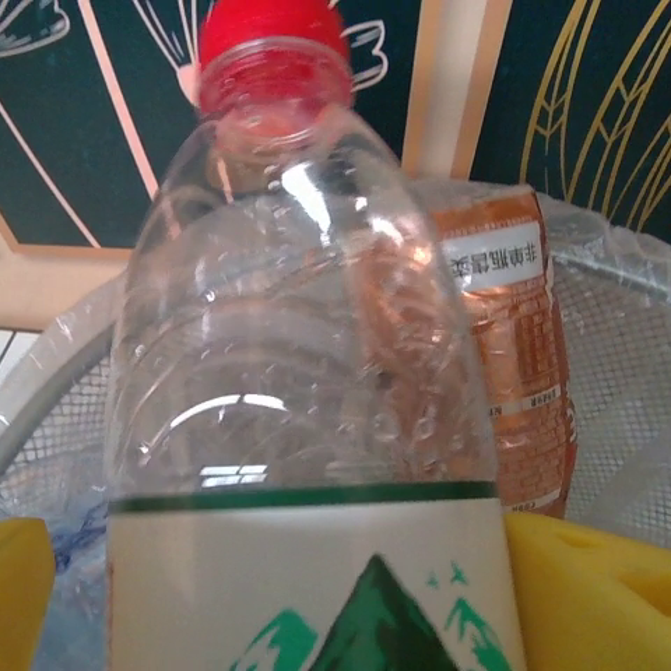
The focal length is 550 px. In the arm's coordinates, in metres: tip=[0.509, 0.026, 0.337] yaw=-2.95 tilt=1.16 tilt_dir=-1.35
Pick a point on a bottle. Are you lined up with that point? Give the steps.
Bottle: pixel (305, 520)
Going straight down, the gripper lands at: (269, 545)
Error right in the image ≈ 0.007 m
Error up in the image ≈ -0.008 m, after correcting for the viewing angle (in raw pixels, the point is above the landing spot)
Image right, in the arm's axes = (cos(yaw), sin(yaw)) = (cos(-2.95), sin(-2.95)) = (-0.982, -0.190)
Image up, in the arm's axes = (-sin(yaw), cos(yaw)) = (0.190, -0.982)
Move = error right · image right + error up · image up = 0.007 · (-0.982, -0.190) + (-0.008) · (0.190, -0.982) = (-0.008, 0.007) m
Goal = tip + move = (0.509, 0.026) + (-0.008, 0.007) = (0.501, 0.033) m
Distance to move = √((-0.008)² + 0.007²) = 0.011 m
Lined up (within 0.02 m)? 0.011 < 0.02, so yes
